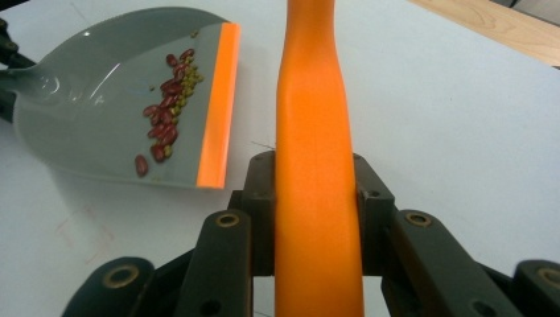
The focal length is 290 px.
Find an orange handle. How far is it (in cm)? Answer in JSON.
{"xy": [317, 271], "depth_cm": 7.2}
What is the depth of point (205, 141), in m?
0.20
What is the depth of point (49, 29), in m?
0.34
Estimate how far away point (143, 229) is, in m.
0.21
